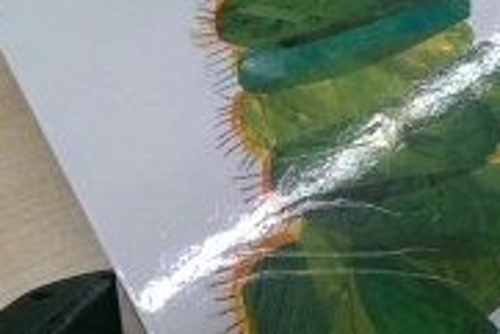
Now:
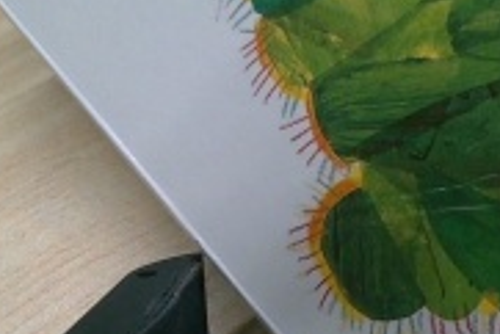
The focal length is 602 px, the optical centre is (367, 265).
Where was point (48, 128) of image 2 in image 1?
out of view
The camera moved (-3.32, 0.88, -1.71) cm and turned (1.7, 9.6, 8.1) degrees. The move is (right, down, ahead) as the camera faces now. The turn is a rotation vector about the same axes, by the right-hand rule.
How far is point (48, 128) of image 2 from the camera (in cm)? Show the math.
Match in image 1: out of view, so can't triangulate
Estimated depth ≈ 12.5 cm
